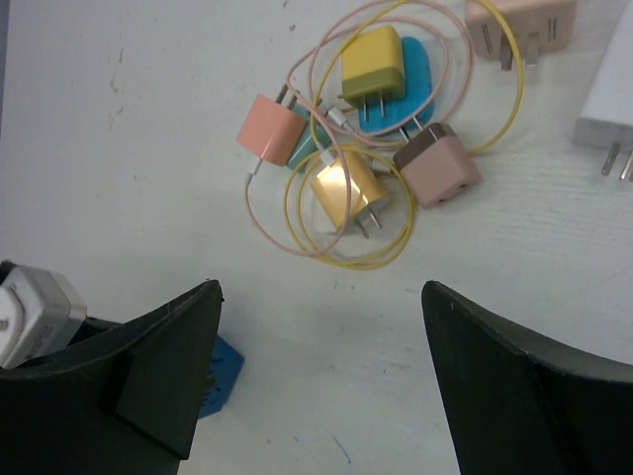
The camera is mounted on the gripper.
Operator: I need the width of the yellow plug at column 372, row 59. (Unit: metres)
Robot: 0.043 m
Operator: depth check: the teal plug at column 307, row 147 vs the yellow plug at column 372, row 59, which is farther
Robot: the teal plug
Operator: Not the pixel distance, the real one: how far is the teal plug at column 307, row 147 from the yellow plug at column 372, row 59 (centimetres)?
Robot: 8.2 cm
